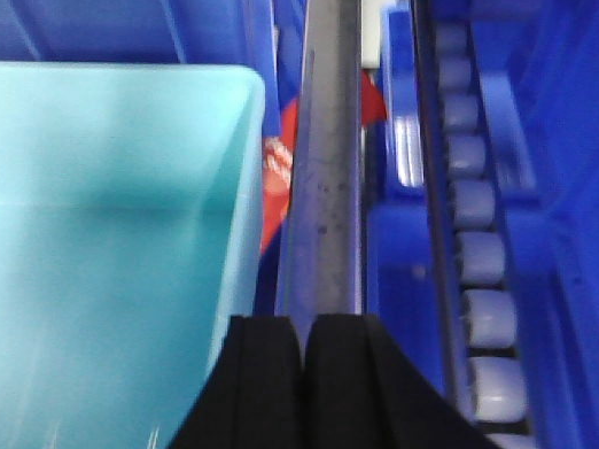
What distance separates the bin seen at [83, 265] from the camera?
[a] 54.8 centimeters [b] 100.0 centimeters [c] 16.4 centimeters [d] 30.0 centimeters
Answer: d
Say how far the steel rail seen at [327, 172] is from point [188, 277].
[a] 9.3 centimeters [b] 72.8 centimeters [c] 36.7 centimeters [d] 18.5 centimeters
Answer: a
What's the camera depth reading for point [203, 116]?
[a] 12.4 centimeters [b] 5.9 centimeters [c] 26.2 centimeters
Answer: c
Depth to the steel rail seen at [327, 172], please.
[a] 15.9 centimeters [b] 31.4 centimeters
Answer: b
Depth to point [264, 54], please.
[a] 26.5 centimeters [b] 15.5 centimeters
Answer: a
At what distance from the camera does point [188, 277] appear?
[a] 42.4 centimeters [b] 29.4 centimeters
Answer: b
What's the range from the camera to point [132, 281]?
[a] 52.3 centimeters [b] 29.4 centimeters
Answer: b
